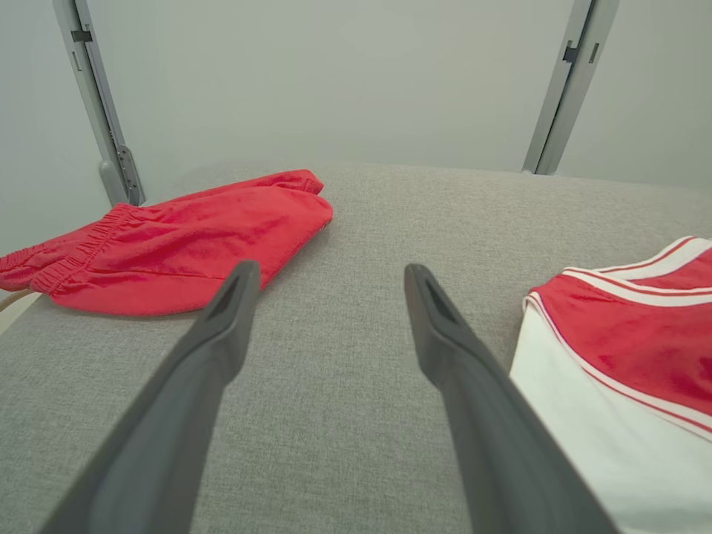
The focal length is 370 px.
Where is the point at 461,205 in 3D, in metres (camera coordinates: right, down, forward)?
(0.108, -0.064, 0.386)

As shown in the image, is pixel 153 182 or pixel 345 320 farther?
pixel 153 182

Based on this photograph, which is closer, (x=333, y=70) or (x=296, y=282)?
(x=296, y=282)

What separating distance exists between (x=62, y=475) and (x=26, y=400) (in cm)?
6.0

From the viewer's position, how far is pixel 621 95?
746mm

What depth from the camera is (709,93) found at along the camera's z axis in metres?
0.732

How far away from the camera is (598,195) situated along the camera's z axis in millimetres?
436

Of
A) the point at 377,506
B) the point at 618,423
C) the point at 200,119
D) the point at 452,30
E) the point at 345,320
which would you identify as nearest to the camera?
the point at 377,506

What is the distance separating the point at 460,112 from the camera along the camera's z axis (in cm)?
78.2

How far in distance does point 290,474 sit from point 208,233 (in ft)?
0.567

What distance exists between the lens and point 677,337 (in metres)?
0.225

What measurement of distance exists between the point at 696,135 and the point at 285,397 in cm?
101.0

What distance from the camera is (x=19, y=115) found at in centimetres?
51.7

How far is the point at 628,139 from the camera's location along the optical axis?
798mm

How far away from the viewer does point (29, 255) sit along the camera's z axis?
0.920 feet

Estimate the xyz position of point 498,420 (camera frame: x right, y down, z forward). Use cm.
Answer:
(2.4, 2.7, 6.6)

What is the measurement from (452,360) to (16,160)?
75.2 centimetres

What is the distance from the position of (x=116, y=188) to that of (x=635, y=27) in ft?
3.594

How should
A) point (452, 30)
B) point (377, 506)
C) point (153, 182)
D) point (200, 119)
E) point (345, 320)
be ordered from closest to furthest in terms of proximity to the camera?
point (377, 506)
point (345, 320)
point (452, 30)
point (200, 119)
point (153, 182)

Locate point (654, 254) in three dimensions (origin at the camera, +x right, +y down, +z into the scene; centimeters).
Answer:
(25.8, -1.1, 33.1)

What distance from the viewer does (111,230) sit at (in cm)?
28.0

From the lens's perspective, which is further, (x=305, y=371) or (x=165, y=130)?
(x=165, y=130)

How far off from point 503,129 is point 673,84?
12.68 inches
